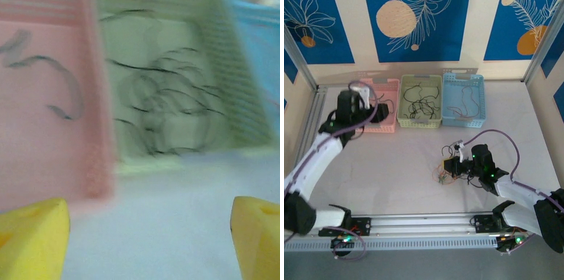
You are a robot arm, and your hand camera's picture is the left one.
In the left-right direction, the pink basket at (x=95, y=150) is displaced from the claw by 5.7 cm left.
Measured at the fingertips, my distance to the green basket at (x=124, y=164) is 18.5 cm.
